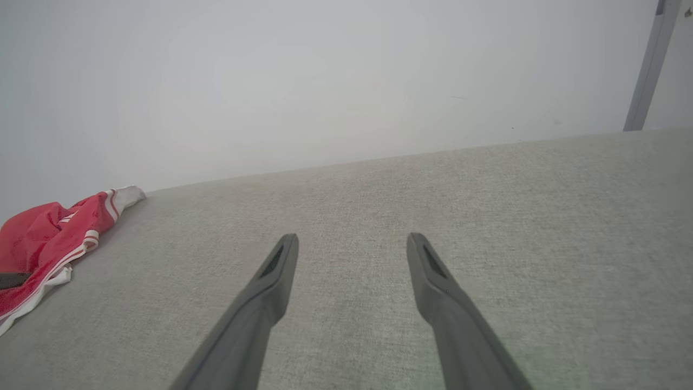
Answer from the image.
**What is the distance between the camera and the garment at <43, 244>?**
343mm.

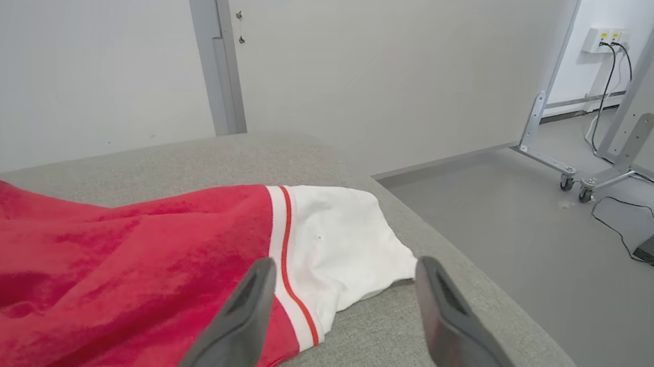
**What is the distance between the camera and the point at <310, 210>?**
253mm.

